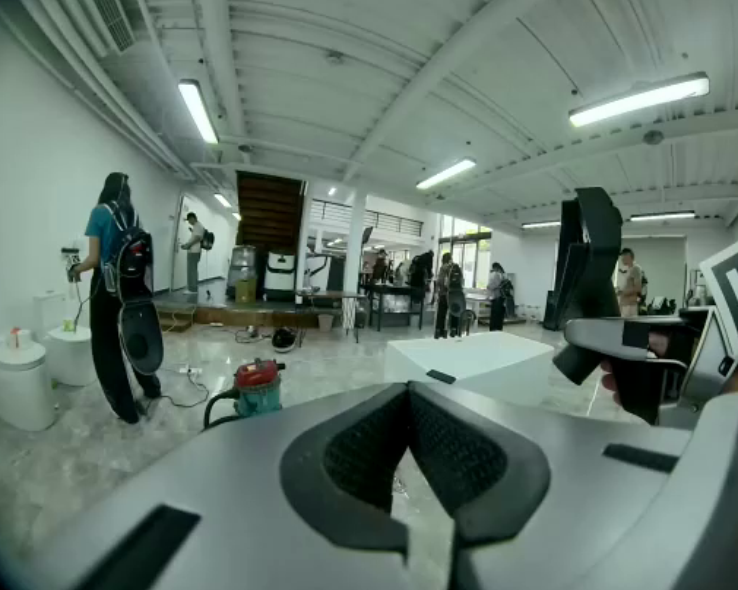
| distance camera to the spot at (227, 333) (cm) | 309 |
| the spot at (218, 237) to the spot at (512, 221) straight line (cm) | 702 |
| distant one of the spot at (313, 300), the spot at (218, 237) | spot at (218, 237) |
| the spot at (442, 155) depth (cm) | 263 |
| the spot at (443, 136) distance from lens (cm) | 219 |
